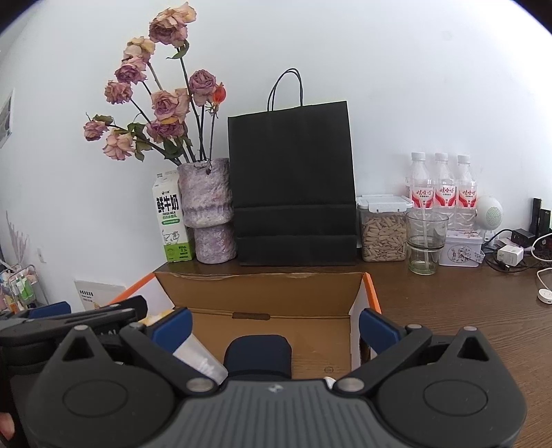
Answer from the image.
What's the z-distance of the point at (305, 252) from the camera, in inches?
It's 21.0 in away.

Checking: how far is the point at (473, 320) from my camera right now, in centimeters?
The point at (473, 320) sits about 27.9 cm away.

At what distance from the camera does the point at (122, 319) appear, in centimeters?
Close to 14.0 cm.

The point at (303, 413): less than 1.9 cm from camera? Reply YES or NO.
NO.

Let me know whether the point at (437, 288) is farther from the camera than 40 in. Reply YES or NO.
NO.

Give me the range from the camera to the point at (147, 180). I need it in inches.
27.4 in, roughly.

